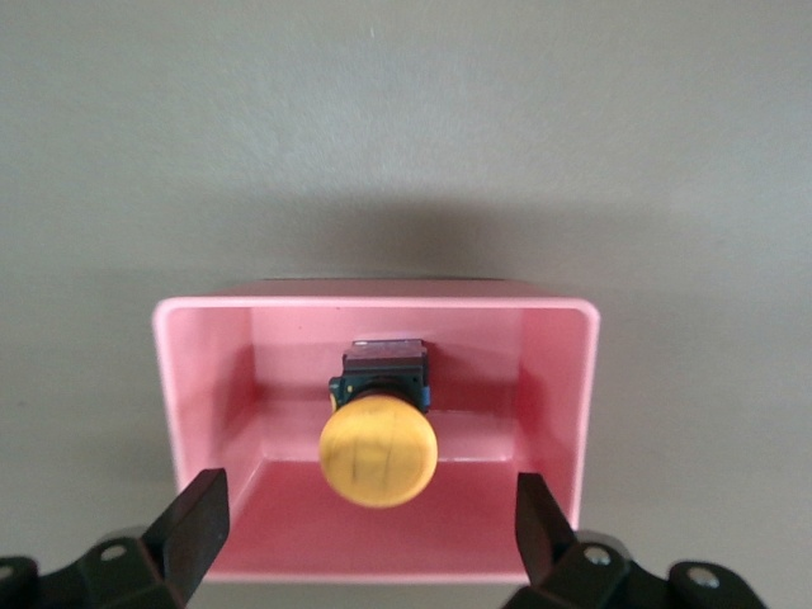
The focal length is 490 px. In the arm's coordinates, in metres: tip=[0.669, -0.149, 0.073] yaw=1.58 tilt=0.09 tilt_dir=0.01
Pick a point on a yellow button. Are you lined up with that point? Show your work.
Yellow button: pixel (378, 440)
Going straight down, the gripper lands at: (376, 485)
Gap right in the picture ≈ 0.001 m
Gap up in the picture ≈ 0.016 m
Picture right, in the arm's axes = (cos(yaw), sin(yaw)) = (cos(1.58), sin(1.58)) = (-0.009, 1.000)
Picture up, in the arm's axes = (-sin(yaw), cos(yaw)) = (-1.000, -0.009)
Move = gap right · picture right + gap up · picture up = 0.001 · (-0.009, 1.000) + 0.016 · (-1.000, -0.009) = (-0.016, 0.001) m
New position = tip + move = (0.669, -0.149) + (-0.016, 0.001) = (0.653, -0.148) m
Length of the move = √((-0.016)² + 0.001²) = 0.016 m
Lined up (within 0.02 m)? 0.016 < 0.02, so yes
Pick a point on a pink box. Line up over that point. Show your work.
Pink box: pixel (249, 354)
Going straight down, the gripper lands at: (376, 485)
Gap right in the picture ≈ -0.063 m
Gap up in the picture ≈ 0.024 m
Picture right, in the arm's axes = (cos(yaw), sin(yaw)) = (cos(1.58), sin(1.58)) = (-0.009, 1.000)
Picture up, in the arm's axes = (-sin(yaw), cos(yaw)) = (-1.000, -0.009)
Move = gap right · picture right + gap up · picture up = -0.063 · (-0.009, 1.000) + 0.024 · (-1.000, -0.009) = (-0.023, -0.063) m
New position = tip + move = (0.669, -0.149) + (-0.023, -0.063) = (0.646, -0.212) m
Length of the move = √((-0.023)² + (-0.063)²) = 0.067 m
Lined up already (within 0.02 m)? 0.067 ≥ 0.02, so no
